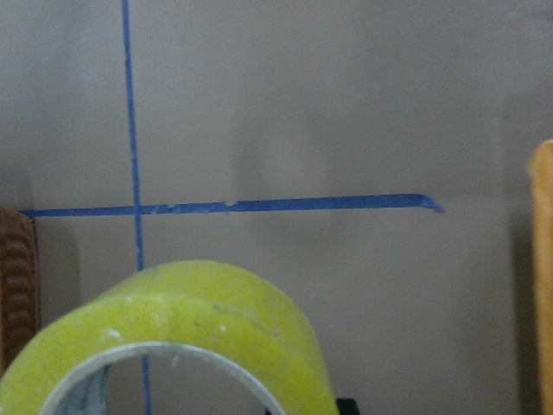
Q: Are the camera and pixel (23, 193) separated by more than 1.3 metres? (Y/N)
A: N.
Q: Distance of pixel (308, 107) from camera < 0.14 metres? (Y/N)
A: N.
Q: Say the depth of pixel (25, 98).
A: Roughly 0.569 metres.
Q: Which has the larger distance to the camera, pixel (361, 170) or pixel (22, 286)?
A: Pixel (22, 286).
Q: Say the depth of pixel (408, 63).
A: Roughly 0.293 metres.
